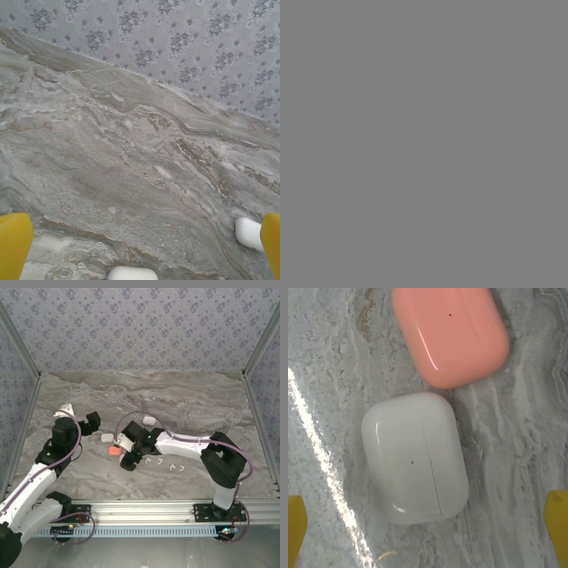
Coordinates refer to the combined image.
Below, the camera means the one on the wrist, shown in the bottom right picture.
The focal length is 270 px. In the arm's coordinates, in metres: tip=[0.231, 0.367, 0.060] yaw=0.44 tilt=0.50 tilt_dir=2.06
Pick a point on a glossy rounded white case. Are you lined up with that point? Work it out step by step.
Glossy rounded white case: pixel (414, 457)
Going straight down, the gripper lands at: (426, 488)
Error right in the picture ~ -0.006 m
Error up in the picture ~ 0.014 m
Picture right, in the arm's axes = (cos(yaw), sin(yaw)) = (cos(0.44), sin(0.44)) = (0.905, 0.426)
Picture up, in the arm's axes = (-sin(yaw), cos(yaw)) = (-0.426, 0.905)
Move = error right * picture right + error up * picture up = -0.006 * (0.905, 0.426) + 0.014 * (-0.426, 0.905) = (-0.011, 0.010) m
Target = tip + move = (0.231, 0.367) + (-0.011, 0.010) = (0.220, 0.377) m
Length of the move = sqrt((-0.011)**2 + 0.010**2) = 0.015 m
Lined up (within 0.02 m)? 0.015 < 0.02, so yes
